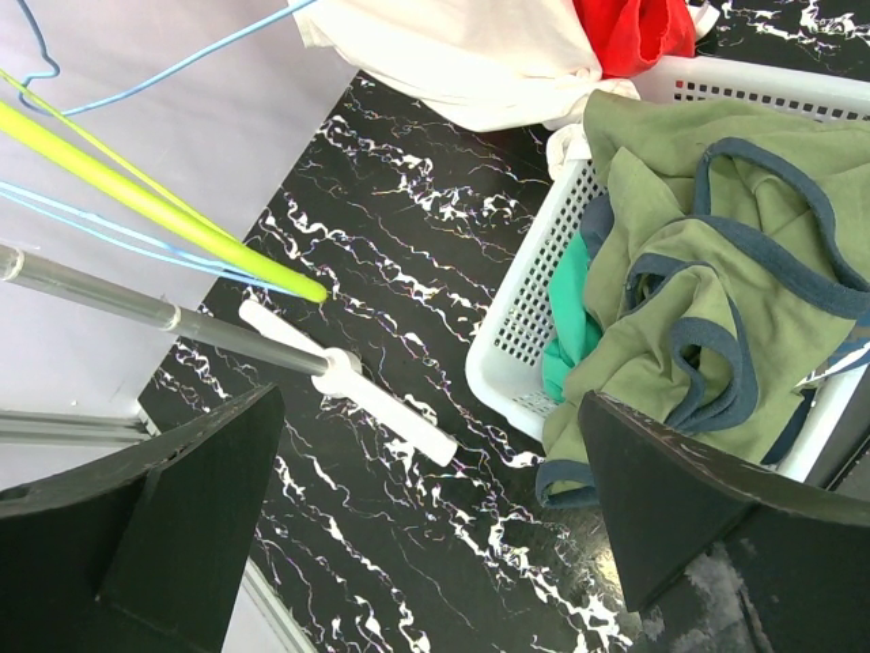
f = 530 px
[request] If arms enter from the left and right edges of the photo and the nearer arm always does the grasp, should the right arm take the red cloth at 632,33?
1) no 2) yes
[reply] 2
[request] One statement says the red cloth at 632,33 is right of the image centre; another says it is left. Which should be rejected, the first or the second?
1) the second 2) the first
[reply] 1
